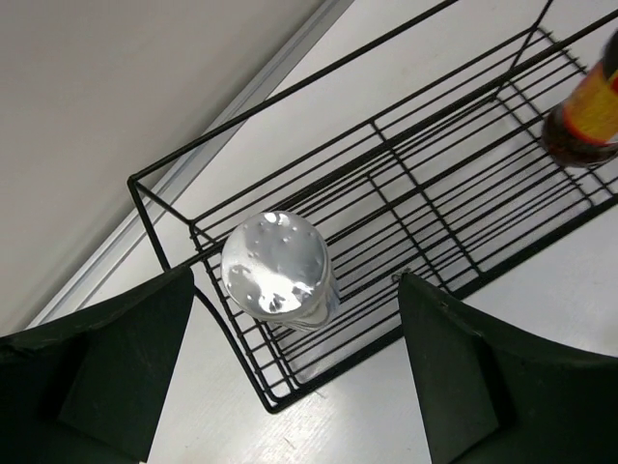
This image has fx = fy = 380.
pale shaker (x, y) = (280, 271)
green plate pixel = no green plate in this image
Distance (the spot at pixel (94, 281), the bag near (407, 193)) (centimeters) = no bag in this image
